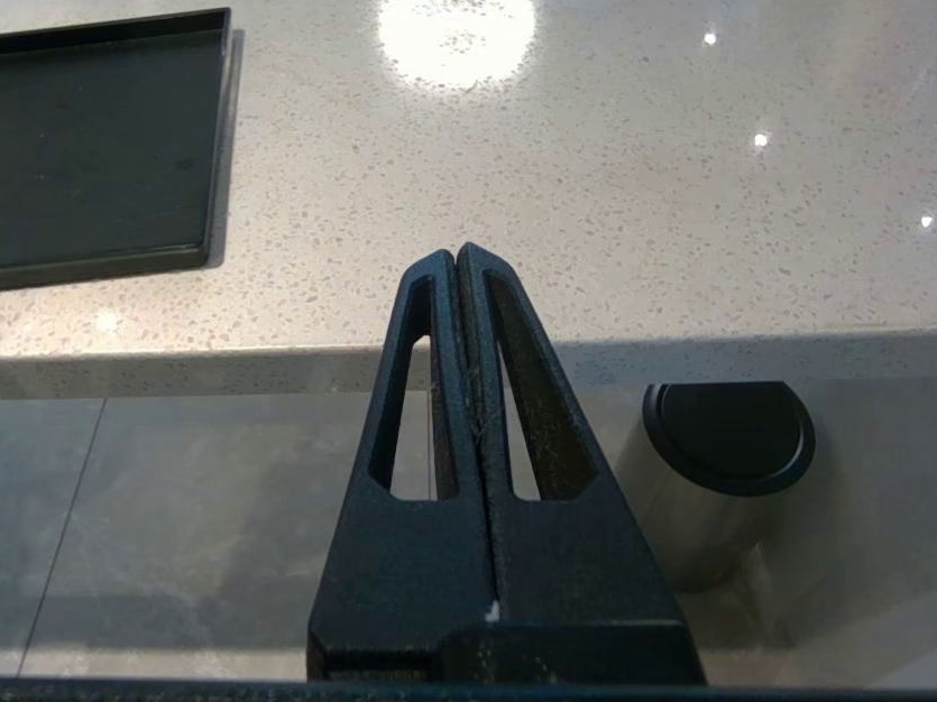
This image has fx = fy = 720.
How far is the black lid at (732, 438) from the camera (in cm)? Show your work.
Actual size: about 18.1 cm
Edges: (650, 441), (813, 437)
Size in pixels = sqrt((813 - 650)^2 + (441 - 437)^2) = 163 px
Depth = focal length * actual size / size in pixels = 720 * 18.1 / 163 = 80.0 cm
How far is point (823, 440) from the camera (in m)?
0.825
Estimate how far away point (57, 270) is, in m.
0.345
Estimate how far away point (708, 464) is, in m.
0.780
